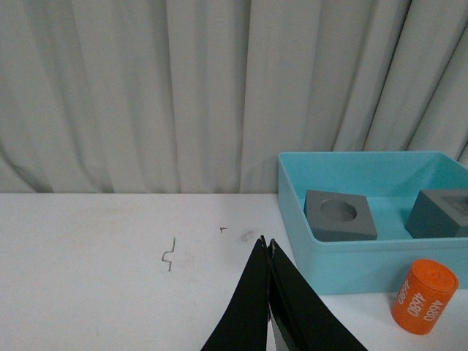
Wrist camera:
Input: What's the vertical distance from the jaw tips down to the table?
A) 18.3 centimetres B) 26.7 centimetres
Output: B
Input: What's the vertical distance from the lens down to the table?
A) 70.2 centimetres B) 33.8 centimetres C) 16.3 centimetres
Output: B
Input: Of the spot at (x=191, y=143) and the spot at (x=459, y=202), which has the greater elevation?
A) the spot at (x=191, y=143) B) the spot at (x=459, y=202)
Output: A
